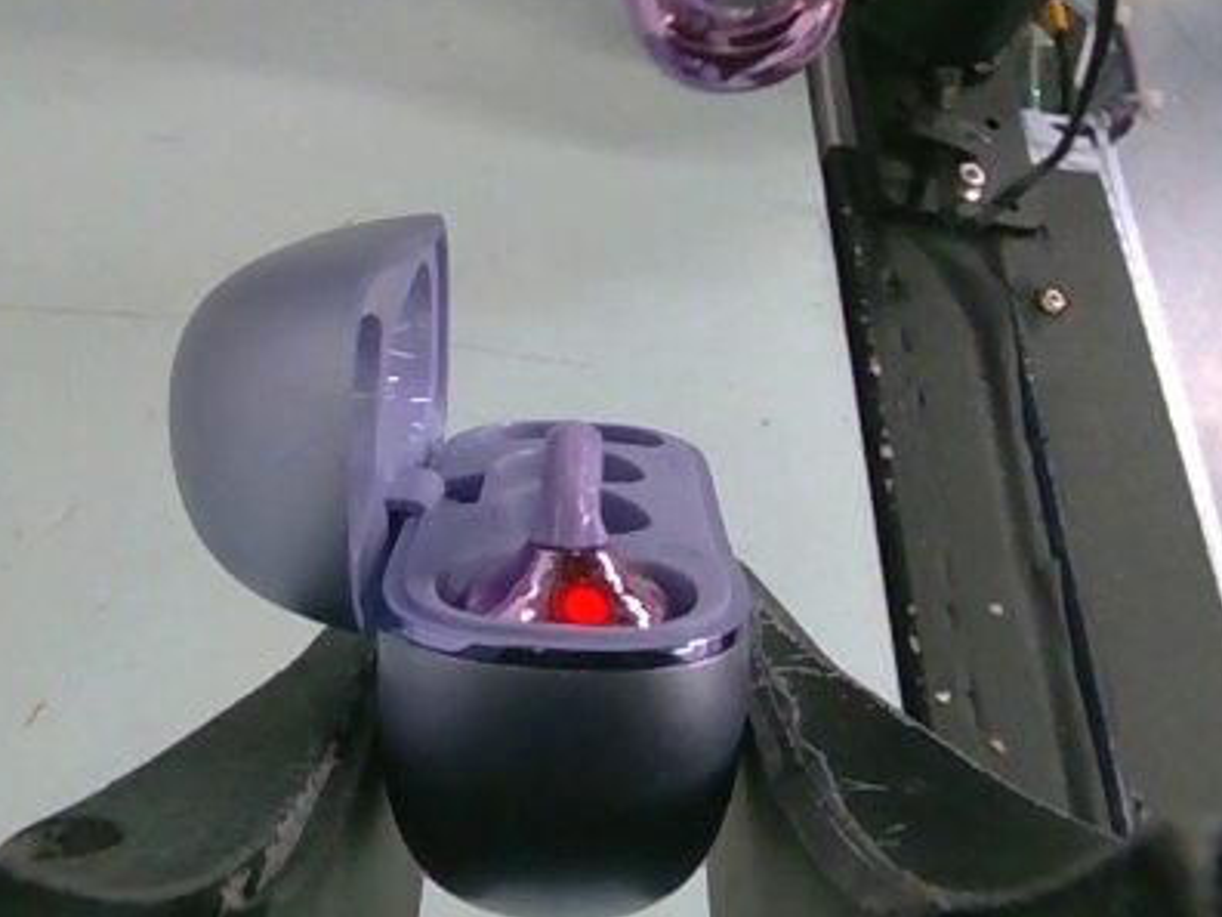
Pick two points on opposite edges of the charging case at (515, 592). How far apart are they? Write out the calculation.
Physical size ≈ 5.4 cm
Opposite edges: (284, 247), (696, 862)
Size in pixels = √((696 − 284)² + (862 − 247)²) = 740 px
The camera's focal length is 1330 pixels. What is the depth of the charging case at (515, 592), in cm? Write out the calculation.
Distance = focal length × physical size / size in pixels = 1330 × 5.4 / 740 = 9.7 cm
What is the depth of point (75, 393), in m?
0.374
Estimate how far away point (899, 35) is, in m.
0.518
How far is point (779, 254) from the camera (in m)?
0.471
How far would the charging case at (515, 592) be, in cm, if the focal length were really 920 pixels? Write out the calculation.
Distance = focal length × physical size / size in pixels = 920 × 5.4 / 740 = 6.7 cm
